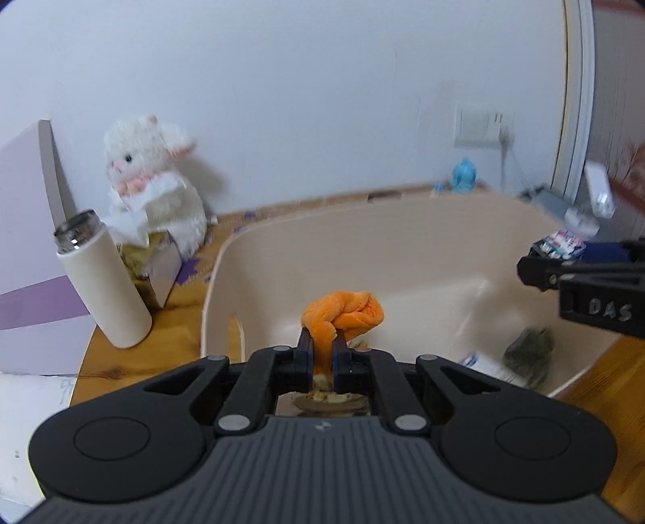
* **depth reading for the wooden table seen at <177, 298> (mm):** 353
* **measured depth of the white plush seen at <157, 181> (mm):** 363
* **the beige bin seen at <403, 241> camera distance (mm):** 278
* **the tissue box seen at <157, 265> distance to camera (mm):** 338
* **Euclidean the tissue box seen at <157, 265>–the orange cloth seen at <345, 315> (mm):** 291
